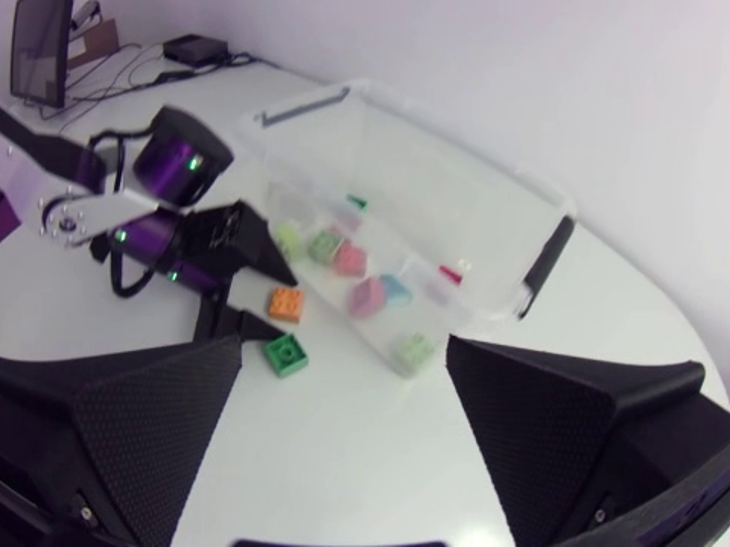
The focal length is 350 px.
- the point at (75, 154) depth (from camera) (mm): 167
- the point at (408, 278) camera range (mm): 233
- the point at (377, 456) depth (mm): 291
